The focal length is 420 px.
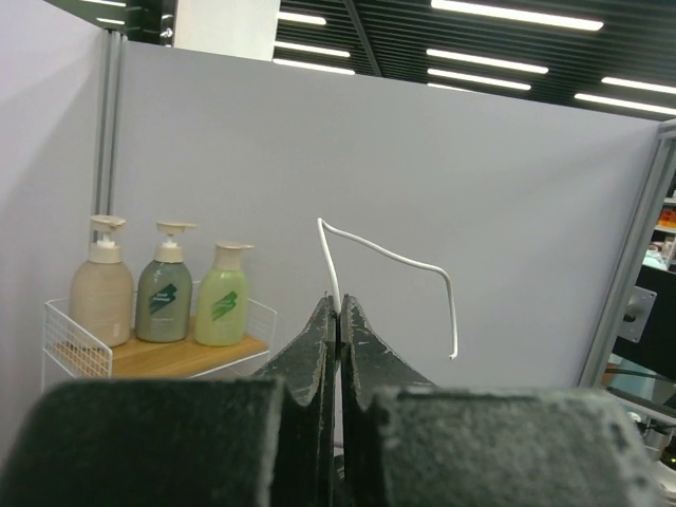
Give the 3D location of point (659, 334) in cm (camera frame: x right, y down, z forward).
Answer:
(62.9, 16.0, 81.8)

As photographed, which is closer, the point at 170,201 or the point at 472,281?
the point at 472,281

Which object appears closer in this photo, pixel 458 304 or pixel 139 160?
pixel 458 304

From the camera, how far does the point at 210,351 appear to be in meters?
0.703

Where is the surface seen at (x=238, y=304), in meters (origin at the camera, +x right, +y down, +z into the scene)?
(-0.186, 0.088, 0.722)

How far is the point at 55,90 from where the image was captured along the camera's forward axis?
72.4 centimetres

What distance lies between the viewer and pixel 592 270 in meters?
0.727

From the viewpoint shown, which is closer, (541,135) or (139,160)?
(541,135)

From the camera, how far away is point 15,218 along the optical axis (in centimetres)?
70.1

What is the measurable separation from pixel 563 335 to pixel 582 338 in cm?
3.3

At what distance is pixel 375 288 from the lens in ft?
2.603

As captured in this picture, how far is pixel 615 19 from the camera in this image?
106.33 inches

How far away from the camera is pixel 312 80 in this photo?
2.479 ft

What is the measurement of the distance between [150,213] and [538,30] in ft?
10.711

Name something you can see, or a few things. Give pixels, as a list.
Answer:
- white cable [380,249]

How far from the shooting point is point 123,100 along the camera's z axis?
0.824 m

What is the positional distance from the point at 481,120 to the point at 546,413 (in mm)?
761

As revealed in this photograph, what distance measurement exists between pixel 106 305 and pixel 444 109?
642 millimetres
